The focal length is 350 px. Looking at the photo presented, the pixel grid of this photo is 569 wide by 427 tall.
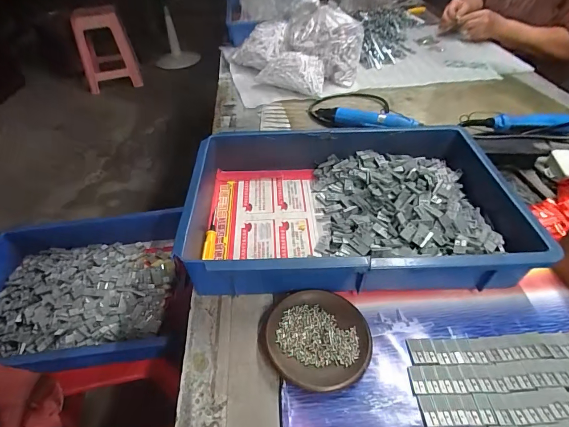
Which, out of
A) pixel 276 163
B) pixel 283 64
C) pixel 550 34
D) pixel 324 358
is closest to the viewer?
pixel 324 358

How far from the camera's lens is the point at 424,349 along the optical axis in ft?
1.267

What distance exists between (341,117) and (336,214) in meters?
0.289

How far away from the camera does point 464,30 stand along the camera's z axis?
1069 mm

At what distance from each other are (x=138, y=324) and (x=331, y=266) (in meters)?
0.376

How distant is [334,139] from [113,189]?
143.3cm

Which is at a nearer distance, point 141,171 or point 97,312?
point 97,312

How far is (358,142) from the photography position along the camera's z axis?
59.2 cm

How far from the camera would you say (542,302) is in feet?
1.419

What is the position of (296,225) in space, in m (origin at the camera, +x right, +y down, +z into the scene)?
(0.017, 0.018, 0.523)

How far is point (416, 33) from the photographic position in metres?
1.175

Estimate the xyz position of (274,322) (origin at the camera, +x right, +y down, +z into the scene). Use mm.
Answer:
(-12, 123, 395)

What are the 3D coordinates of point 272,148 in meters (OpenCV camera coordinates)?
(-0.022, -0.111, 0.594)

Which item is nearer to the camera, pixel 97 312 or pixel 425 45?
pixel 97 312

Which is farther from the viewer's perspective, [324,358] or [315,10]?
[315,10]

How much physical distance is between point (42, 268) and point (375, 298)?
62.9cm

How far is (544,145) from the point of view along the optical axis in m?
0.644

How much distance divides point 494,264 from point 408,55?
0.814m

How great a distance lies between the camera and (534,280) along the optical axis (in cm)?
45.3

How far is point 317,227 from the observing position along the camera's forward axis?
0.519 meters

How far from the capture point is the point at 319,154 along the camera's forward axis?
60.4 cm

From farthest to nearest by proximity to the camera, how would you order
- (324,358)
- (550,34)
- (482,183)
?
1. (550,34)
2. (482,183)
3. (324,358)

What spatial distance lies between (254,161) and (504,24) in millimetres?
925
